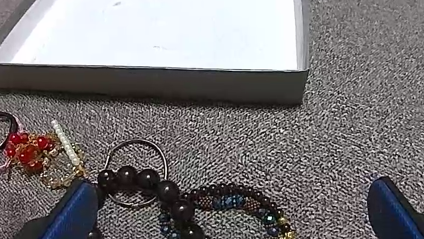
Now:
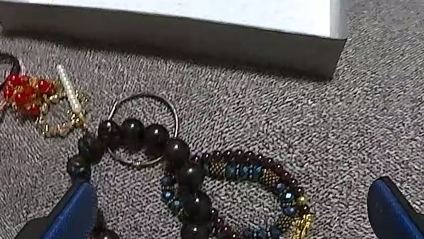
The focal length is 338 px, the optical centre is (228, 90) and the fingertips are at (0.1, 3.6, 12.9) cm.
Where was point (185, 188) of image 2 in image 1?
[179, 223]
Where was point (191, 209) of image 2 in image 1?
out of view
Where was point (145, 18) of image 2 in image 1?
[126, 71]
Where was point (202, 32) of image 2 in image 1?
[179, 78]
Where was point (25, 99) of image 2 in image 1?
[28, 157]
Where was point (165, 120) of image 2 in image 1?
[155, 162]
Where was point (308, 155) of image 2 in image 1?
[284, 180]
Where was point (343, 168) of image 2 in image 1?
[317, 187]
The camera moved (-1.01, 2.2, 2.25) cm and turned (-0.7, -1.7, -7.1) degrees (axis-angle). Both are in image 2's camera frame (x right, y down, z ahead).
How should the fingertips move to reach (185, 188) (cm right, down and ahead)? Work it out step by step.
Match in image 1: (179, 223)
Lens distortion: too large to triangulate
Depth by eye ≈ 16.2 cm
Right of the camera ≈ -2.2 cm
Down from the camera ≈ 4.9 cm
Offset = (right, down, depth) − fingertips = (-2.2, 4.9, 16.2) − (0.1, 3.6, 12.9) = (-2.3, 1.3, 3.3) cm
Would closing now pinch that exact spot? no
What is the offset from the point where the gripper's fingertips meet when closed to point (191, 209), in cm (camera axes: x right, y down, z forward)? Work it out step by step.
Match in image 1: out of view, so can't triangulate
Depth by eye ≈ 15.7 cm
Right of the camera ≈ -1.8 cm
Down from the camera ≈ 5.8 cm
Offset = (right, down, depth) − fingertips = (-1.8, 5.8, 15.7) − (0.1, 3.6, 12.9) = (-1.9, 2.2, 2.8) cm
Would closing now pinch that exact spot? no
